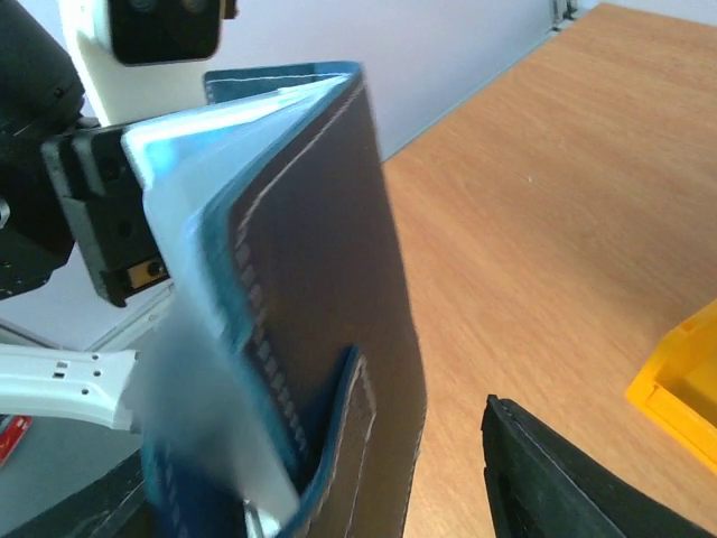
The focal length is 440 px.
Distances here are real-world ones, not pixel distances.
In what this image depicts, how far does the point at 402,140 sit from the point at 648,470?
57.5 cm

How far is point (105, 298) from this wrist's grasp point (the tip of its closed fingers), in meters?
0.120

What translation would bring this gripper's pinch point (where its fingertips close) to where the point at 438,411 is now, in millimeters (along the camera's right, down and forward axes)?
(82, 111, 340)

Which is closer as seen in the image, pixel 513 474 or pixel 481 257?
pixel 513 474

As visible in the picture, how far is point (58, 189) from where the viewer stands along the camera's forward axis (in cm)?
15.2

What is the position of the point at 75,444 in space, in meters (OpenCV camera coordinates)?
(-0.407, 0.260, 0.633)

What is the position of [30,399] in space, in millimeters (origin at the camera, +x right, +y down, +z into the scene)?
(-277, 114, 371)

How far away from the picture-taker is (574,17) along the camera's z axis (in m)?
0.712

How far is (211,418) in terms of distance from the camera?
0.064 meters

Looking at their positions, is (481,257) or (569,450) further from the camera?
(481,257)

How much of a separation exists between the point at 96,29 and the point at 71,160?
42 mm

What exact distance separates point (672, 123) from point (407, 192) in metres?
0.322

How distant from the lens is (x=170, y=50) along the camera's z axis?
15.0 centimetres

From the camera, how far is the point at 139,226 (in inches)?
6.41

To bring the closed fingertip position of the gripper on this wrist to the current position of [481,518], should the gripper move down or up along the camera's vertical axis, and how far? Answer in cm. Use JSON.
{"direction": "down", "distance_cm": 18.0}

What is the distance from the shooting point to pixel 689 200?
1.446 feet

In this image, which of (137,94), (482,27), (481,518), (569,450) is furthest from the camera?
(482,27)

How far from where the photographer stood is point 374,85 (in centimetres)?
67.3

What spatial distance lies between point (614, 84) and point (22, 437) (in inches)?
39.95

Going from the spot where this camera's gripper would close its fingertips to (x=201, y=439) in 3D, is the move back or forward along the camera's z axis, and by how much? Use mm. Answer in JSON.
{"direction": "back", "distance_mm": 31}

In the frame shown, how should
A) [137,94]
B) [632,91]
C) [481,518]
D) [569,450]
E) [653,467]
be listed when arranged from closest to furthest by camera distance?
1. [569,450]
2. [137,94]
3. [653,467]
4. [481,518]
5. [632,91]

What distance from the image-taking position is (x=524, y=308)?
456 mm

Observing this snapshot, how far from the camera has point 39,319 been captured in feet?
2.207

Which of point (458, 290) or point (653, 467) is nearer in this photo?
point (653, 467)

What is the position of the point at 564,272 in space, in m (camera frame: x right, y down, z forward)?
(0.218, 0.007, 0.458)

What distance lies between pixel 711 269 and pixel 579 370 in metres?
0.151

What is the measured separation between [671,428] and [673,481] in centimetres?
4.4
